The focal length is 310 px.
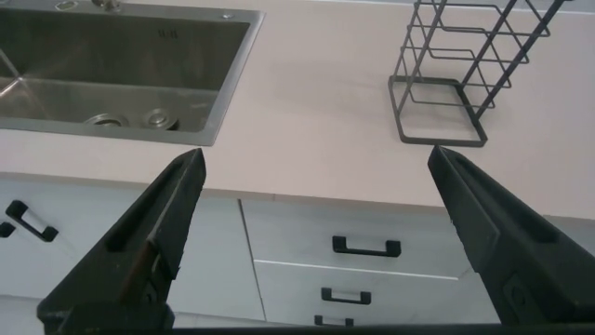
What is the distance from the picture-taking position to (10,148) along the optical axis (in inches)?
16.49

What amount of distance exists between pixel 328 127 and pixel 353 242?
191 mm

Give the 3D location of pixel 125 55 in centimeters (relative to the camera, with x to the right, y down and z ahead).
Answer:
(-43.0, -29.4, 75.0)

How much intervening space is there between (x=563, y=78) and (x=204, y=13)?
77.4 centimetres

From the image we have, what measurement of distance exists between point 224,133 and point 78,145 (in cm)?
20.4

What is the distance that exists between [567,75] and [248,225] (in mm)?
688

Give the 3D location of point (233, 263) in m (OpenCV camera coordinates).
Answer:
(-0.125, 0.182, 0.603)

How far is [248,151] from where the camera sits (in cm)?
41.9

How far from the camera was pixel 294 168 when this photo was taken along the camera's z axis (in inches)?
15.86

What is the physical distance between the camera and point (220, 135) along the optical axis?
438 millimetres

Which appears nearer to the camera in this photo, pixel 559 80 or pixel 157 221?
pixel 157 221

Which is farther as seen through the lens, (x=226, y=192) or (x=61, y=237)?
(x=61, y=237)

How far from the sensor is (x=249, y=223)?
1.508ft

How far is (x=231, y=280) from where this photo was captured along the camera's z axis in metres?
0.688

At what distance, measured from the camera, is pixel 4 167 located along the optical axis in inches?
15.65

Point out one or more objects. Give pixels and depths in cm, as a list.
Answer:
- rack [446, 102]: 50.4 cm

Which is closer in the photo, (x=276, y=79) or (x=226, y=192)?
(x=226, y=192)

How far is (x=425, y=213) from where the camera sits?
0.379 metres
